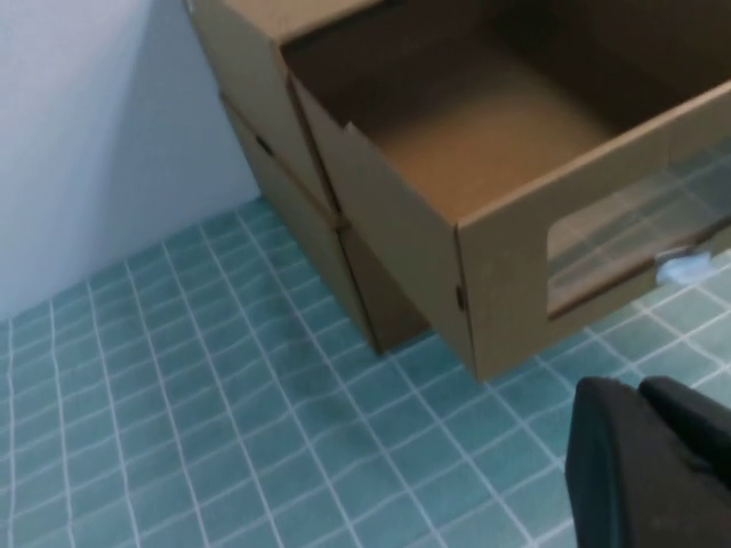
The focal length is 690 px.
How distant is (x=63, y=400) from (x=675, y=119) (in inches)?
21.70

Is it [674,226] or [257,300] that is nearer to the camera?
[674,226]

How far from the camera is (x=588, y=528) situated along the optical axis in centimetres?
10.5

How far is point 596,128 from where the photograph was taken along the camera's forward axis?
0.489 meters

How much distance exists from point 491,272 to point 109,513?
365 millimetres

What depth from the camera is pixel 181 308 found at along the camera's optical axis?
689 mm

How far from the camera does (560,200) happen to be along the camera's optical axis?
0.297 meters

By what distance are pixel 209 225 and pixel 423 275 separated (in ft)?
1.612

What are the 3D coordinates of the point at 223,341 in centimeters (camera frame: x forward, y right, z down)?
(63.2, -13.1, 5.6)

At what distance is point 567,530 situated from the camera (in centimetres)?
41.4

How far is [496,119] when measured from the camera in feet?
1.732

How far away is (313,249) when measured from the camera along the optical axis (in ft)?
2.038

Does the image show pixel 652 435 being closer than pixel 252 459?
Yes

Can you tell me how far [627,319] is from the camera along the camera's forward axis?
20.96 inches

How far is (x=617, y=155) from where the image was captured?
29.5 cm

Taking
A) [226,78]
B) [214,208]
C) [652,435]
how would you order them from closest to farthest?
[652,435] < [226,78] < [214,208]

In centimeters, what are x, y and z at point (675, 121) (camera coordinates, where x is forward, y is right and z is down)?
(29.7, 13.1, -6.7)

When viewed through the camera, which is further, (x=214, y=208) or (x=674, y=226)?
(x=214, y=208)

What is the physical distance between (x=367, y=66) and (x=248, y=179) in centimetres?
23.8

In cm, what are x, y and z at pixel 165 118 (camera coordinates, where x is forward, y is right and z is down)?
(70.6, -20.4, -16.4)

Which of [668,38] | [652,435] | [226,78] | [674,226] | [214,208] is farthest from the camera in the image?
[214,208]

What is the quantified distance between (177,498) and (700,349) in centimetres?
38.9

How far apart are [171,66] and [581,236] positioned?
1.490ft
